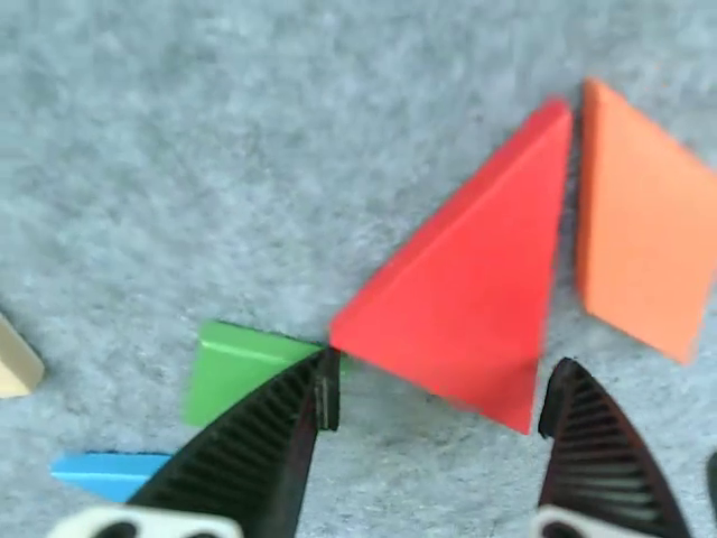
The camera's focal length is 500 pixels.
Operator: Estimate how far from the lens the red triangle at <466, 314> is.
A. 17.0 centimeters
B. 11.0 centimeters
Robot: B
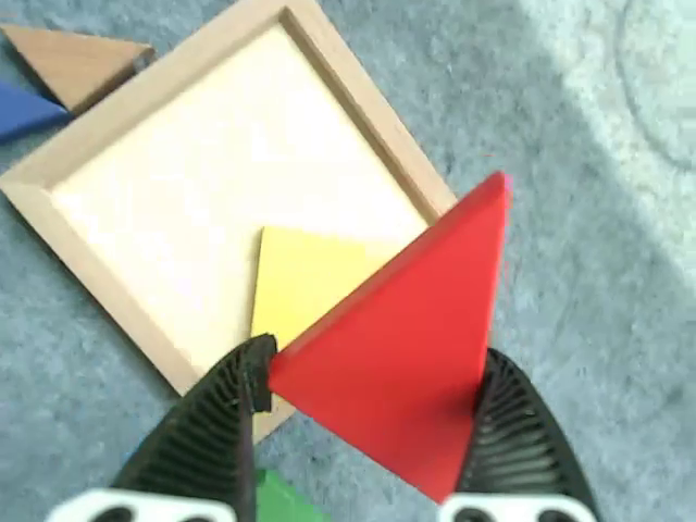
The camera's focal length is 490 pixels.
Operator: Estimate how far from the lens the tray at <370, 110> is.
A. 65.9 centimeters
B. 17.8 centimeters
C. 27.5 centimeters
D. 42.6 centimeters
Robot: B
